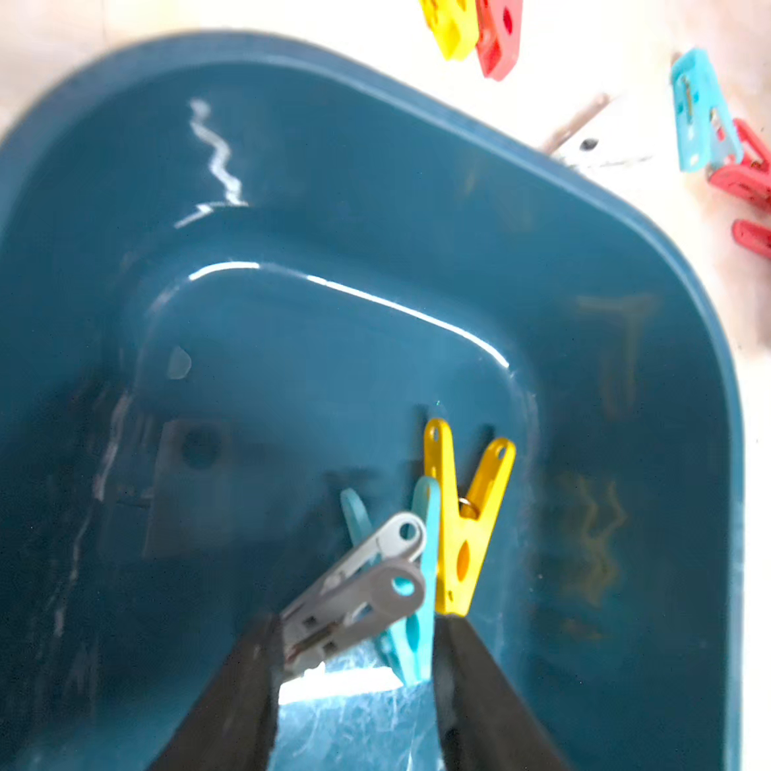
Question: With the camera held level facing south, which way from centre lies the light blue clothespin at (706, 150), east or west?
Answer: west

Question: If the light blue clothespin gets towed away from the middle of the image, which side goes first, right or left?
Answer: right

